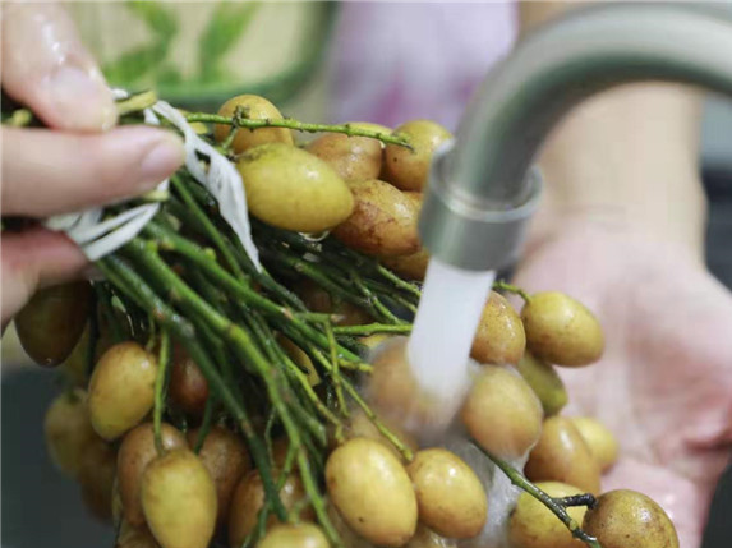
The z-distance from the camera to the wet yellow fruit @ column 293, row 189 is 41.8 cm.
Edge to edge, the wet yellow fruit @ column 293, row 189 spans 2.0 cm.
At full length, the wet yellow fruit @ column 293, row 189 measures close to 3.1 cm.
